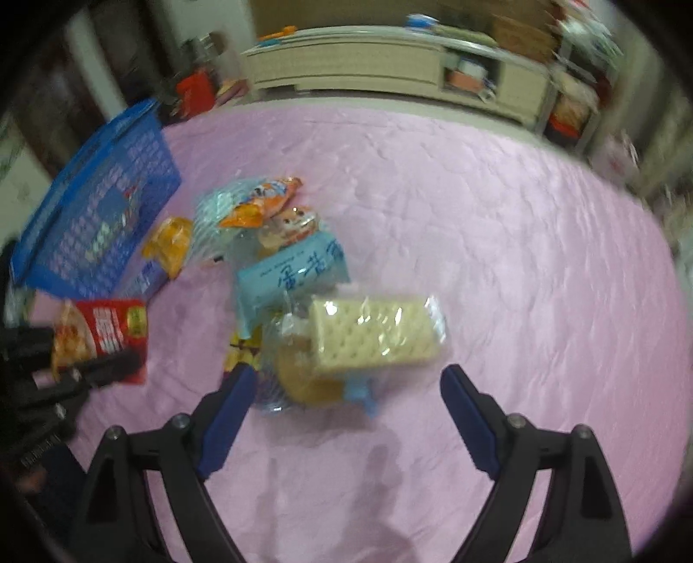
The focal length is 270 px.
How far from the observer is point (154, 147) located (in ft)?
0.708

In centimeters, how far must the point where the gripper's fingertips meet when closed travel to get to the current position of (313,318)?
3.2

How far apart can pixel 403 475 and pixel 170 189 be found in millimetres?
393

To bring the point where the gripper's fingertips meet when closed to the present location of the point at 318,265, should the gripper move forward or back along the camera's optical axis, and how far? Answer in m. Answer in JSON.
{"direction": "forward", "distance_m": 0.037}

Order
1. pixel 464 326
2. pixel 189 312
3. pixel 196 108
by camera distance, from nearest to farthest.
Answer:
pixel 464 326 → pixel 189 312 → pixel 196 108

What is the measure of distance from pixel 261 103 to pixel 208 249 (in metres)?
1.589

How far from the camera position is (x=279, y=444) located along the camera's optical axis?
0.154 meters

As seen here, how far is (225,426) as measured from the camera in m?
0.076

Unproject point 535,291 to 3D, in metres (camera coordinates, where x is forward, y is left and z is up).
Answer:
(0.186, -0.161, 0.004)

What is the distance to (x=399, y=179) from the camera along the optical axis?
248mm

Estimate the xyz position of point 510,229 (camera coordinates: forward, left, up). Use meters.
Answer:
(0.214, -0.156, 0.064)

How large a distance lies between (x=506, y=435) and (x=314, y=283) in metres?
0.137

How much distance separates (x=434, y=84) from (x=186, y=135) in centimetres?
128.1

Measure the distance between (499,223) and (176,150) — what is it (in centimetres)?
48.8

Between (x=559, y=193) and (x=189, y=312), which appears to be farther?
(x=559, y=193)

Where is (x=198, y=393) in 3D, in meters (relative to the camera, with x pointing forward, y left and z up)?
(0.171, 0.114, -0.074)

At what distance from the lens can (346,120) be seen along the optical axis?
309 mm

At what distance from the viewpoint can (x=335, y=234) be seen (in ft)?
0.729

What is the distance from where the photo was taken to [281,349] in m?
0.151

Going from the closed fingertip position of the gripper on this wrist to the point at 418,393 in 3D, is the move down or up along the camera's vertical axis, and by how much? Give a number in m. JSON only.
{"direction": "down", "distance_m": 0.028}

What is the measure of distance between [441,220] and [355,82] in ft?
4.653

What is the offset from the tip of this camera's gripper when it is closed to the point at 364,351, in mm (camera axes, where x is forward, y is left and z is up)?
(10, -8, 7)

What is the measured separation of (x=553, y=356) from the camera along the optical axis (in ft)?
0.528

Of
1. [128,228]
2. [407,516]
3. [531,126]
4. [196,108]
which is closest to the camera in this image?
[407,516]

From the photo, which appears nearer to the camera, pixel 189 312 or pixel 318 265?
pixel 318 265

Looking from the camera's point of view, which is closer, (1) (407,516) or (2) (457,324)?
(1) (407,516)

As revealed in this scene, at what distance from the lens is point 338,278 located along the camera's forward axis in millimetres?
177
